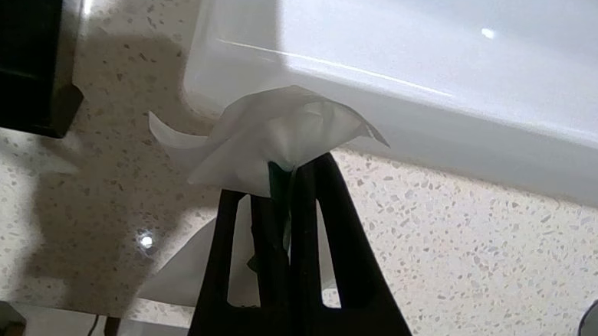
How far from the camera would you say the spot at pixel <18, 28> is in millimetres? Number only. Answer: 185
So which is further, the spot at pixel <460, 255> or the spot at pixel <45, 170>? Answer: spot at pixel <460, 255>
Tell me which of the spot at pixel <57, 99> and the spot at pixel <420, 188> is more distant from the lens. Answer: spot at pixel <420, 188>
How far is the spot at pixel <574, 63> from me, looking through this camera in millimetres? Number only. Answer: 394
